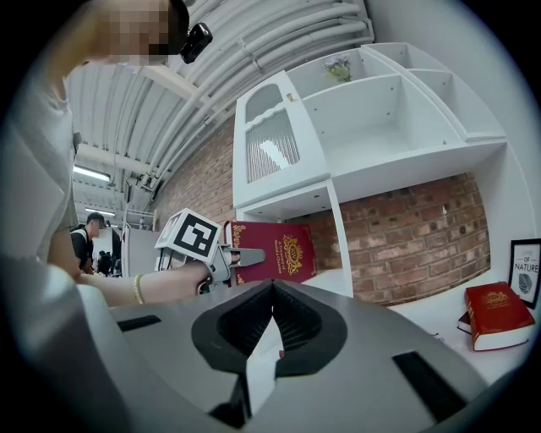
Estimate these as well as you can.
Input: Where in the image can you see a ruler?
Output: Not in frame.
